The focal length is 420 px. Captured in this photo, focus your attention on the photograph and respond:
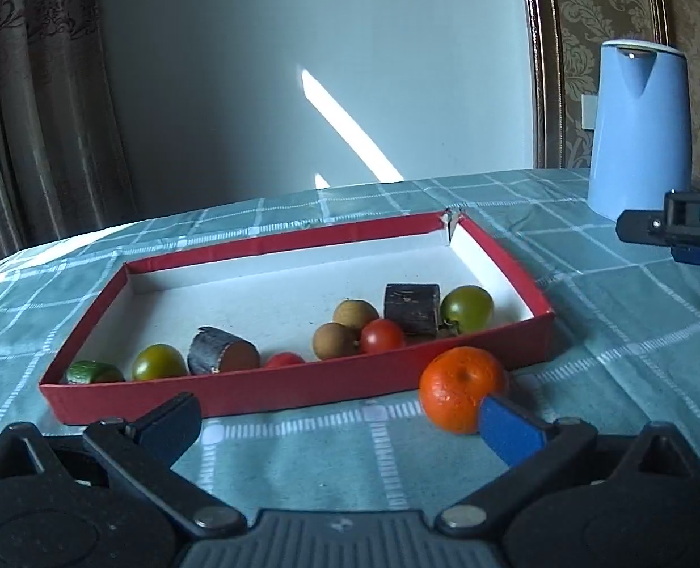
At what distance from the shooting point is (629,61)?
354 mm

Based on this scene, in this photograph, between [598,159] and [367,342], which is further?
[598,159]

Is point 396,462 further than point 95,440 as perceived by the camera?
Yes

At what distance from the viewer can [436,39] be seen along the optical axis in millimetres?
937

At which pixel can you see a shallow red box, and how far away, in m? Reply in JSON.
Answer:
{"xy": [297, 388], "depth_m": 0.216}

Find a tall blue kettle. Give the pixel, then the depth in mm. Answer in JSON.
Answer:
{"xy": [640, 132], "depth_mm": 388}

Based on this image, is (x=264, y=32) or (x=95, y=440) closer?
(x=95, y=440)

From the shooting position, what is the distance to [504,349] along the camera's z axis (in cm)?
22.5

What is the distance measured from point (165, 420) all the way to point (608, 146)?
0.541 meters

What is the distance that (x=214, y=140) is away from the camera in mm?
1148

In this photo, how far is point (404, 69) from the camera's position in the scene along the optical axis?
0.990m

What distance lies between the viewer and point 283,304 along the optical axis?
1.087 feet

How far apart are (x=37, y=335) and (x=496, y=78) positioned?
3.573 feet

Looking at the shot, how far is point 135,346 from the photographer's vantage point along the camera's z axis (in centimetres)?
29.2

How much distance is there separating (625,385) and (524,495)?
0.194 metres

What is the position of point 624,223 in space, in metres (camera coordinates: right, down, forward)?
(0.148, -0.033, 0.192)

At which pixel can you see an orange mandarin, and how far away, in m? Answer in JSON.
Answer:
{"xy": [462, 397], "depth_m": 0.186}

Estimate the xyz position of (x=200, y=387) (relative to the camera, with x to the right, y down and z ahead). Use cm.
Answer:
(-7.8, 5.4, 20.7)

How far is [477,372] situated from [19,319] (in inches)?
17.54

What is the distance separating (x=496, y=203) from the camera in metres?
0.518
